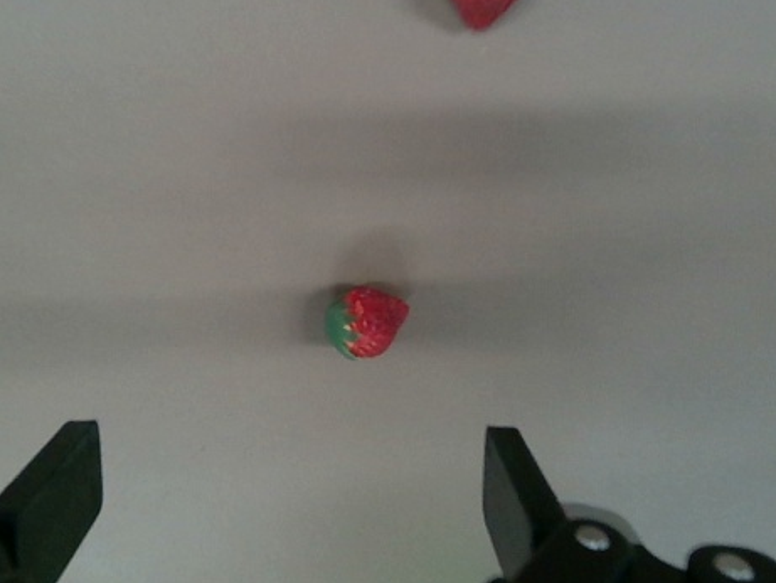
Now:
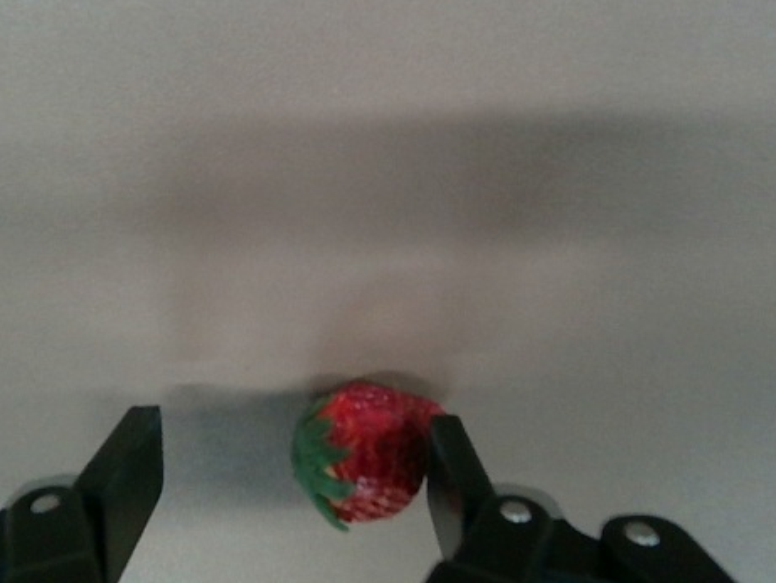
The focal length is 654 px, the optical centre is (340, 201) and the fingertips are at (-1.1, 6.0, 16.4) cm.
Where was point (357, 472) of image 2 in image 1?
[361, 327]
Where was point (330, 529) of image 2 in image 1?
[345, 359]
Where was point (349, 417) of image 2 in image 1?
[357, 301]
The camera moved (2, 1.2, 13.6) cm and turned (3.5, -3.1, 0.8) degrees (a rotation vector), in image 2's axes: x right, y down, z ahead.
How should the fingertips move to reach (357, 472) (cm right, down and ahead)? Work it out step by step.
In image 1: (361, 327)
Lens distortion: small
Without the rotation = (361, 327) rotated by (-3.5, 3.1, -0.8) degrees = (399, 369)
Parallax in y = 369 - 472 = -103 px
Pixels from centre = 369 - 201 = 168 px
Depth = (focal length * move down - pixels from centre * move ahead) / parallax = (654 * 1.2 - 168 * 13.6) / (-103) = (784.8 - 2284.8) / (-103) = -1500 / (-103) = 14.6 cm
Right of the camera = (x - centre x) * depth / focal length = (357 - 340) * 14.6 / 654 = 0.4 cm
Down from the camera = (y - centre y) * depth / focal length = (472 - 201) * 14.6 / 654 = 6.0 cm
Offset = (right, down, depth) - fingertips = (0.4, 6.0, 14.6) - (-1.1, 6.0, 16.4) = (1.5, 0.0, -1.8) cm
Would closing now pinch that exact spot? yes
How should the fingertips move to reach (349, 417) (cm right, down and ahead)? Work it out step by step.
In image 1: (357, 301)
Lens distortion: small
Without the rotation = (357, 301) rotated by (-3.5, 3.1, -0.8) degrees = (395, 342)
Parallax in y = 342 - 417 = -75 px
Pixels from centre = 342 - 201 = 141 px
Depth = (focal length * move down - pixels from centre * move ahead) / parallax = (654 * 1.2 - 141 * 13.6) / (-75) = (784.8 - 1917.6) / (-75) = -1132.8 / (-75) = 15.1 cm
Right of the camera = (x - centre x) * depth / focal length = (349 - 340) * 15.1 / 654 = 0.2 cm
Down from the camera = (y - centre y) * depth / focal length = (417 - 201) * 15.1 / 654 = 5.0 cm
Offset = (right, down, depth) - fingertips = (0.2, 5.0, 15.1) - (-1.1, 6.0, 16.4) = (1.3, -1.0, -1.3) cm
Would closing now pinch that exact spot? maybe
